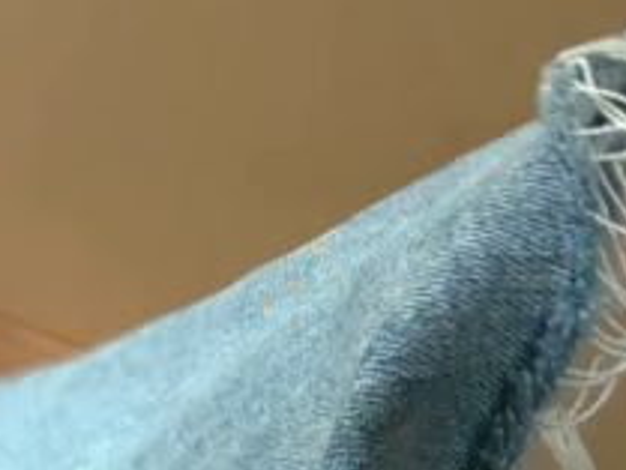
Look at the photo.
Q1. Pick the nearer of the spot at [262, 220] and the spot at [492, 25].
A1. spot at [492, 25]

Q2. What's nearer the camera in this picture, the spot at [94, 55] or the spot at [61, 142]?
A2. spot at [94, 55]

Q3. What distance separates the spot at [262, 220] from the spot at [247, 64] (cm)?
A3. 10.0

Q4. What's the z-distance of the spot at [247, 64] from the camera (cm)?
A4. 37.4

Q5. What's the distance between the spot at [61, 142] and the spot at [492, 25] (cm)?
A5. 31.5

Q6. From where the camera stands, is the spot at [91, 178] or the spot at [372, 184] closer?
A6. spot at [372, 184]

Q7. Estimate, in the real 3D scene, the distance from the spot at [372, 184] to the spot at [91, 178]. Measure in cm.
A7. 21.8

